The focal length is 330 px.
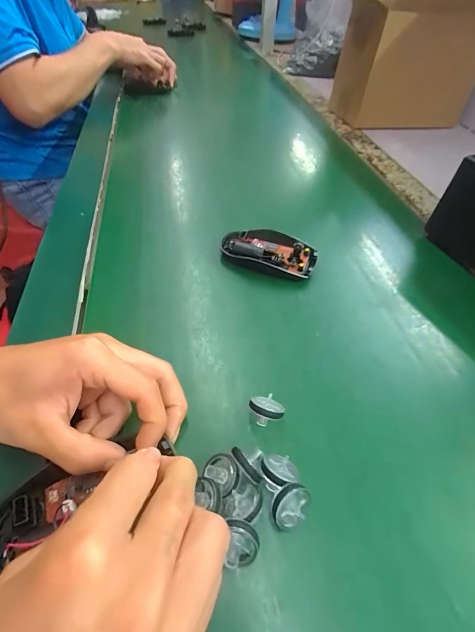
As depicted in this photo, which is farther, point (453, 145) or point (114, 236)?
point (114, 236)

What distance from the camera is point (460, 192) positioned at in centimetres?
36.2

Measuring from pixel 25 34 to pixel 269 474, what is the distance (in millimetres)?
764

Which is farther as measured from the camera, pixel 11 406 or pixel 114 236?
pixel 114 236

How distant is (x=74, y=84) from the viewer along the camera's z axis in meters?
0.586

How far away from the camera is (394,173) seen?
50.8cm

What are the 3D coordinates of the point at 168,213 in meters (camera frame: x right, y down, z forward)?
(-0.184, -0.274, 0.874)

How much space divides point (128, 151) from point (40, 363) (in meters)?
0.718

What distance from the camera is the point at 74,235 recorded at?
42.0 centimetres

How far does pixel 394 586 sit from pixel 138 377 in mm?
546

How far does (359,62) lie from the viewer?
62.7cm

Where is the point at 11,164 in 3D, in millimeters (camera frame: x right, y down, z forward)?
(-504, -339, 736)

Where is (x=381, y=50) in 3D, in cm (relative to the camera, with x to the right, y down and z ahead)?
(28.8, -53.1, 65.1)

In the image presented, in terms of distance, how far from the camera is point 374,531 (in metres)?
0.528

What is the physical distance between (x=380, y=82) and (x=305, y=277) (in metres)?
0.727

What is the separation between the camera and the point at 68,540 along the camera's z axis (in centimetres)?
10.6

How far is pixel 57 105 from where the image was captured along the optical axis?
0.590 meters

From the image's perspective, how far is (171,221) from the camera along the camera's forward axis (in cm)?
90.4

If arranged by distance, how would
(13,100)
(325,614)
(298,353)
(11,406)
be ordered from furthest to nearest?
(298,353) → (13,100) → (325,614) → (11,406)

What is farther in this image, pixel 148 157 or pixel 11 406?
pixel 148 157

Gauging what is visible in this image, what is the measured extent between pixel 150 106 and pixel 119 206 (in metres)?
0.254

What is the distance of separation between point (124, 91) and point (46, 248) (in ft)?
1.842

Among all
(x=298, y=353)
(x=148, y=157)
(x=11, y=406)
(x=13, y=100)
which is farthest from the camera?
(x=298, y=353)
